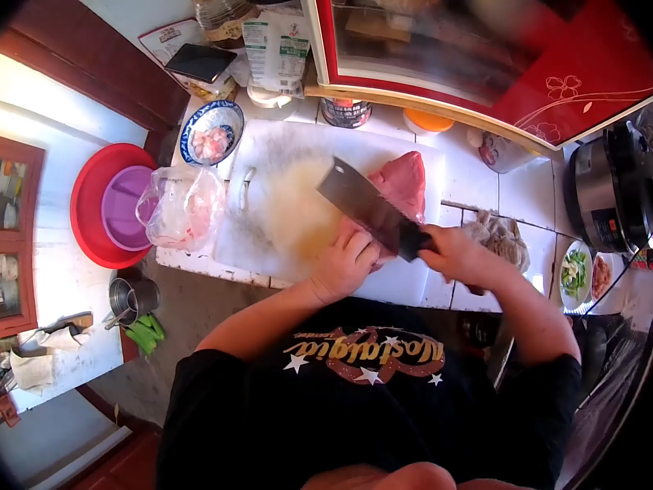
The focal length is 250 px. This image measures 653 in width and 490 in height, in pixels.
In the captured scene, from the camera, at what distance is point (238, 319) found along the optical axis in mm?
342

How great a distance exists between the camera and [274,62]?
1.005ft

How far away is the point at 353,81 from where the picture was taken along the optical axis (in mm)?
278

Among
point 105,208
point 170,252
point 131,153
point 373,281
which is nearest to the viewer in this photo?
point 373,281

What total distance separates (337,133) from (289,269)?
0.274 m

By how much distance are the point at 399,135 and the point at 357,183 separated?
0.634ft

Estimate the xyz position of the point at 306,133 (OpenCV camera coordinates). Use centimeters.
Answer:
(-3.7, -21.4, 44.8)

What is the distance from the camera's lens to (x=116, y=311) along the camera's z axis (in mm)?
1256

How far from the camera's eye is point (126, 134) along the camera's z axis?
41.67 inches

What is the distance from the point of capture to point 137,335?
1.355 meters

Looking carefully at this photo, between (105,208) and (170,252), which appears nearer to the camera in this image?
(170,252)

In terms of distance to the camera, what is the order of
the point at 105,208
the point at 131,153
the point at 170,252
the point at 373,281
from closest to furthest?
the point at 373,281 → the point at 170,252 → the point at 105,208 → the point at 131,153

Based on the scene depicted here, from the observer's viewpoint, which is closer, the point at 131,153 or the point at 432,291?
the point at 432,291

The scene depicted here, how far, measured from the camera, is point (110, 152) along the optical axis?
3.386 feet

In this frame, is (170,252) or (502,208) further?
(170,252)

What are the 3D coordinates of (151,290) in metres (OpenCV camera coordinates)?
(-1.172, 0.303, 1.364)

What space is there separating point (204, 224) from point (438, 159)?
469 millimetres

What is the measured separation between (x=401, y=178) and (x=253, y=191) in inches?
10.56

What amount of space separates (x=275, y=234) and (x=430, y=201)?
0.296 meters

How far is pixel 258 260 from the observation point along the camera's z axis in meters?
0.450

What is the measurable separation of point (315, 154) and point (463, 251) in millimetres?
304

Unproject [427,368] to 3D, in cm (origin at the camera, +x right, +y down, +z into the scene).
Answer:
(10.4, 12.7, 22.1)

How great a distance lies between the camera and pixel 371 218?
389 mm
